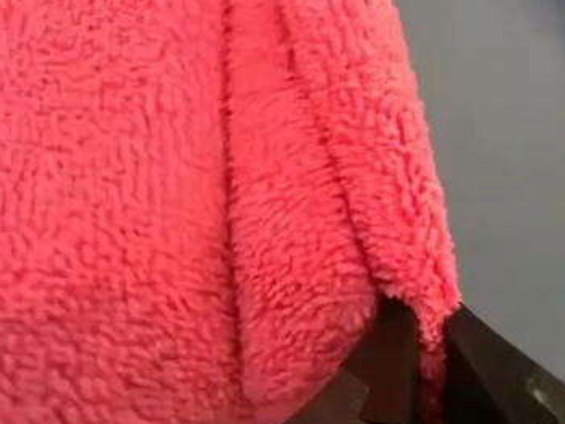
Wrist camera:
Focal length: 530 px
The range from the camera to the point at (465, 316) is 9.2 centimetres.
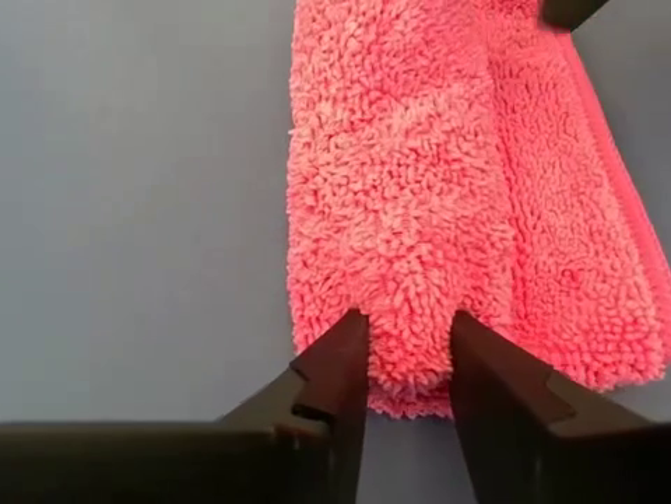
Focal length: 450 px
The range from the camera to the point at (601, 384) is 11.0 centimetres.
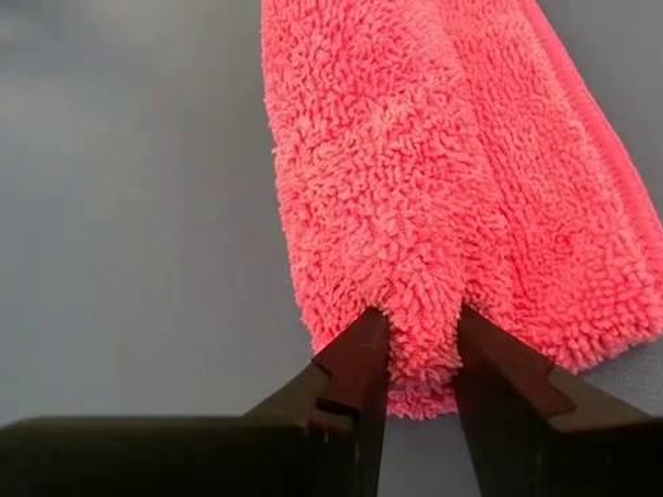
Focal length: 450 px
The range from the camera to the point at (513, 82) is 14.5 centimetres.
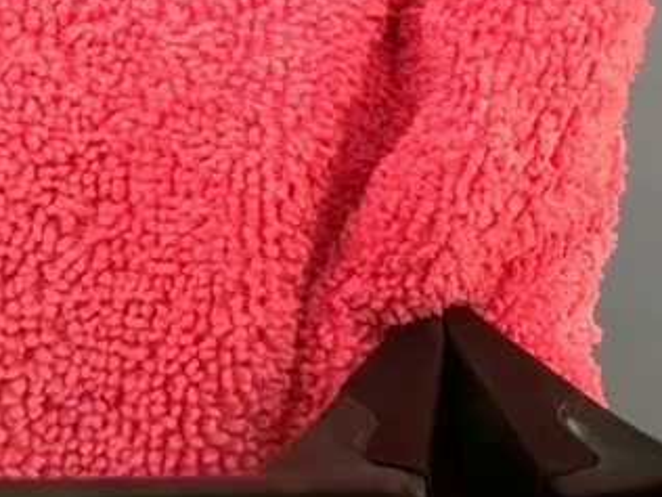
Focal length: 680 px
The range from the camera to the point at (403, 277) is 10.2 centimetres.
